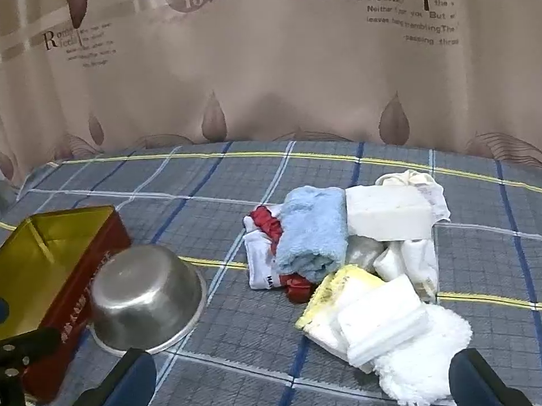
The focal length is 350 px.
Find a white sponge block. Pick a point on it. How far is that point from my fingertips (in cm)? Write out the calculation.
Where the fingertips would meet: at (306, 346), depth ~ 12.9 cm
White sponge block: at (378, 212), depth ~ 27.1 cm
Forward = object depth - fingertip depth = 27.1 - 12.9 = 14.2 cm
Right of the fingertips ~ 5.8 cm
Down from the fingertips ~ -6.7 cm
Straight-line distance = sqrt(forward**2 + right**2 + down**2) = sqrt(14.2**2 + 5.8**2 + (-6.7)**2) = 16.7 cm
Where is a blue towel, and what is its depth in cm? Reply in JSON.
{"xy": [312, 217], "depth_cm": 30.5}
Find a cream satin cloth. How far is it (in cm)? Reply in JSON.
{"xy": [105, 7], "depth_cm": 38.3}
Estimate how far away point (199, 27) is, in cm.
41.9
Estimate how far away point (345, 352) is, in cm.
24.4
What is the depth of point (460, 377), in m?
0.094
